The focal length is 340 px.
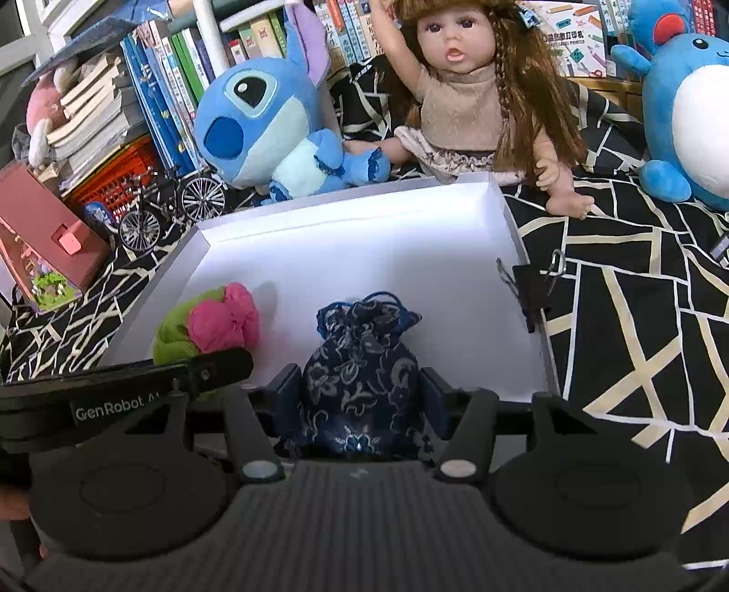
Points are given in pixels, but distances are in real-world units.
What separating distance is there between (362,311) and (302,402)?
58mm

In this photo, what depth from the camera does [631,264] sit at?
0.606ft

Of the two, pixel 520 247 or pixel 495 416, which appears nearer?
pixel 495 416

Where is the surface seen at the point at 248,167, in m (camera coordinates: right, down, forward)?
(-0.106, -0.116, 0.295)

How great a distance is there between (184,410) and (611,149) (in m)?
0.399

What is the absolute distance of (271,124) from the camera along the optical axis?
0.875 feet

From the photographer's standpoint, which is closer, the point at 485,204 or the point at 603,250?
the point at 603,250

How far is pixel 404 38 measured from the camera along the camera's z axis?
0.769 feet

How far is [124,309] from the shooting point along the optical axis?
0.312 m

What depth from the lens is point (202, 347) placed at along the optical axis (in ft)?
0.560

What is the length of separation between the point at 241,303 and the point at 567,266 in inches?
8.48

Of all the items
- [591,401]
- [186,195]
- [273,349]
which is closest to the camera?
[591,401]

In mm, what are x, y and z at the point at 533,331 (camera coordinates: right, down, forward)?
(90, 22, 159)

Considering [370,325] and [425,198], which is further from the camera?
[425,198]

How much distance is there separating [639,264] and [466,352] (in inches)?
5.95

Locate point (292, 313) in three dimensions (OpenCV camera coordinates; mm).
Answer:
(-48, 16, 235)

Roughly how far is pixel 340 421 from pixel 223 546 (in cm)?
10.3

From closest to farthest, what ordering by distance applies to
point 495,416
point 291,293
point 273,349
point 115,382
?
1. point 495,416
2. point 115,382
3. point 273,349
4. point 291,293

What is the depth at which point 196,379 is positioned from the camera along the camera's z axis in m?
0.138

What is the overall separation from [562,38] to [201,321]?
1.449ft

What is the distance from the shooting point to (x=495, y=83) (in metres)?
0.235

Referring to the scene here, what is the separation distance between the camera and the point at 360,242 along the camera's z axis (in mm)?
270

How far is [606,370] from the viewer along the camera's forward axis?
145 millimetres
